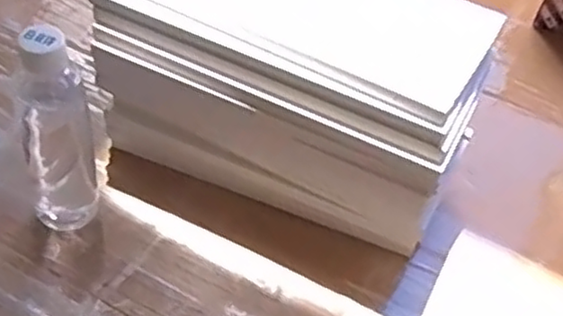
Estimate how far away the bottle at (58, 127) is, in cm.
53.0
